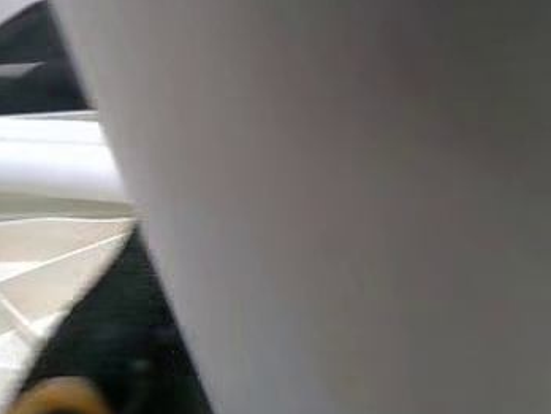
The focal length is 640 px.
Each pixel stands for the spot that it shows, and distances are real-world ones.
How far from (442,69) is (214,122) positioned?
0.018m

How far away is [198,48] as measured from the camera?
0.158ft

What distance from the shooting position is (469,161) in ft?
0.156

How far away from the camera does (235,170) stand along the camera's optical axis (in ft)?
0.176

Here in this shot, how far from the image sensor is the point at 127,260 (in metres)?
0.074

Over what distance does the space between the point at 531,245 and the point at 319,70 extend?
2.3 cm

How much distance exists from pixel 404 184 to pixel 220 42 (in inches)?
0.70

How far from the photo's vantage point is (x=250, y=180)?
53 millimetres

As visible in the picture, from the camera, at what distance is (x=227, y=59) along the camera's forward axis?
4.8 cm

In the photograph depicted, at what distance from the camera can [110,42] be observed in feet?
0.174

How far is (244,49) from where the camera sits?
47 mm

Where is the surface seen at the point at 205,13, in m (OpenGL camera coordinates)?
(-0.005, 0.014, -0.046)

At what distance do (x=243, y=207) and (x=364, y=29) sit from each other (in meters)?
0.019

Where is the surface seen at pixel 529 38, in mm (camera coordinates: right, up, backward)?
(17, 12, -42)

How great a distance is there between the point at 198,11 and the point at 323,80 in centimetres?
1.0

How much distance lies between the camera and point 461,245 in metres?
0.052

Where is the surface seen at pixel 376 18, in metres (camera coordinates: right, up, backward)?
(0.007, 0.013, -0.043)
